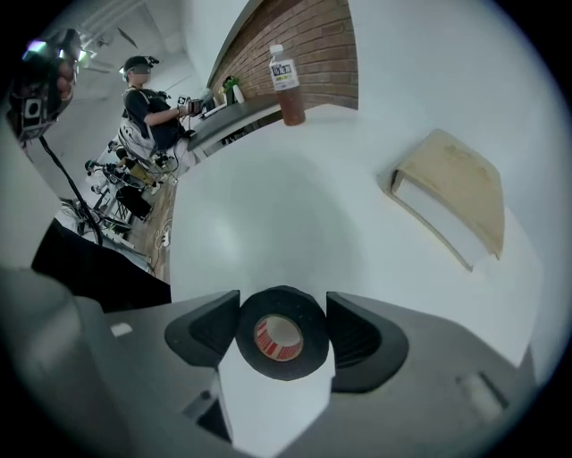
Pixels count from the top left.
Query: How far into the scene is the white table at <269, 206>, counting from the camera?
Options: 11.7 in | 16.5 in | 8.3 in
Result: 8.3 in
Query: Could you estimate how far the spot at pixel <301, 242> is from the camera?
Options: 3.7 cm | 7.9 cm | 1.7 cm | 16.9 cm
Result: 16.9 cm
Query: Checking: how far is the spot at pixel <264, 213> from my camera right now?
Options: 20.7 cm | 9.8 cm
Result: 20.7 cm
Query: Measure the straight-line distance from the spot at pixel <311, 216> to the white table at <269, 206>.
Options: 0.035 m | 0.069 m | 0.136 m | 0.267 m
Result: 0.069 m
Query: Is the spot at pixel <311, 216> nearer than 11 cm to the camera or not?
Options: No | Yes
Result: No
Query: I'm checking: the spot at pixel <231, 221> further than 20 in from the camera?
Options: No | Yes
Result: No
